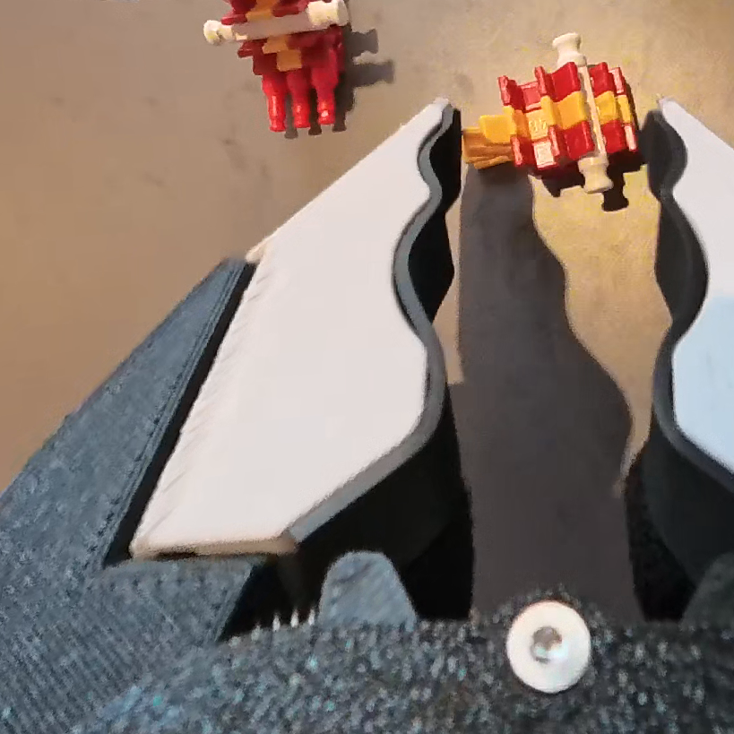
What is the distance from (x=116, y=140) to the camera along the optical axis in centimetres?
20.1

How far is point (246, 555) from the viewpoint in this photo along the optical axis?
7.2cm

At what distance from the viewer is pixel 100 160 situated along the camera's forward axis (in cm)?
20.4

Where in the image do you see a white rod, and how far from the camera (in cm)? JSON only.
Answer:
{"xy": [588, 116], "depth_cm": 13.1}

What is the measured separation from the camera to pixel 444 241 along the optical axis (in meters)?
0.106

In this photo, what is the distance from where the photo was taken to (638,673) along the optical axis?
53 millimetres

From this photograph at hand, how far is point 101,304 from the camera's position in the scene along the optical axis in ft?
0.679

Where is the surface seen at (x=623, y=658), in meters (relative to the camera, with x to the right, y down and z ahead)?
(0.019, 0.020, 0.054)

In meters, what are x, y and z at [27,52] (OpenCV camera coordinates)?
(-0.088, -0.088, 0.211)

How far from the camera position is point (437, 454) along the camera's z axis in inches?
3.00

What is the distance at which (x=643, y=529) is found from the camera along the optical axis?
15.4 cm
